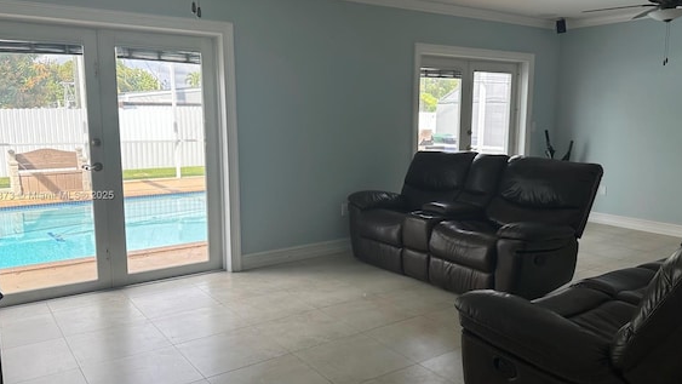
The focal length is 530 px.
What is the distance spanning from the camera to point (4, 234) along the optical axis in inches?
149

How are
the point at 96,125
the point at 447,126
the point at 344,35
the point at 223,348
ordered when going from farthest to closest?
the point at 447,126 > the point at 344,35 > the point at 96,125 > the point at 223,348

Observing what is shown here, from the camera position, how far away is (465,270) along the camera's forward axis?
12.6 ft

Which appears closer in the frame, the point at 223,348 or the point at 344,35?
the point at 223,348

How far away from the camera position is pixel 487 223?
433cm

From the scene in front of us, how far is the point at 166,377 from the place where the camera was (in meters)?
2.73

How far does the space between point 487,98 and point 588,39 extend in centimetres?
149

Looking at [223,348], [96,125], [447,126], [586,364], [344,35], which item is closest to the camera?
[586,364]

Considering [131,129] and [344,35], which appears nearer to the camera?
[131,129]

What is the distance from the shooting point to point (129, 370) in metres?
2.83

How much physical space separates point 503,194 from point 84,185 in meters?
3.32

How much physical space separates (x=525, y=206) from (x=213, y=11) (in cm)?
295

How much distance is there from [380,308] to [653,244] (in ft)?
11.6

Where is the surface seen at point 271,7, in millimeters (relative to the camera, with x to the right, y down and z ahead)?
(-595, -1589, 4574)

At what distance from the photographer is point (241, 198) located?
182 inches

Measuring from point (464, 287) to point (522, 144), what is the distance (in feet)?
11.6

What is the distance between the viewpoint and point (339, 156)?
5.17m

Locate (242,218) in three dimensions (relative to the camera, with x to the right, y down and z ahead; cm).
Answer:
(-86, 23, 464)

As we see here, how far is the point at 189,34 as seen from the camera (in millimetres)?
4317

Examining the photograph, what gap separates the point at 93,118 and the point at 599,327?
11.9 ft

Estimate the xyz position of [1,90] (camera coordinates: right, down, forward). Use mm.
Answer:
(-2334, -700, 3663)

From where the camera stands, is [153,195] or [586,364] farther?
[153,195]

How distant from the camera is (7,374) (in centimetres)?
277
